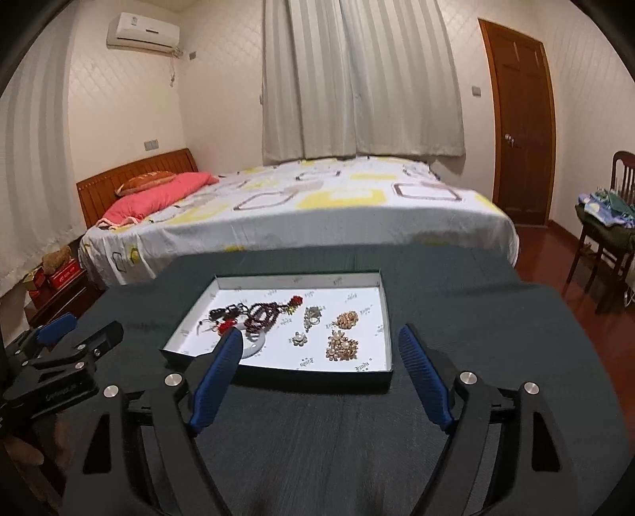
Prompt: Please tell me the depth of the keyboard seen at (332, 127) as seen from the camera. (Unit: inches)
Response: I can't spot any keyboard.

Prompt: Locate the shallow white-lined tray with one point.
Response: (383, 313)

Prompt: i need the depth for the spot at (248, 205)
(Unit: inches)
Response: The spot at (248, 205) sits about 32.5 inches away.

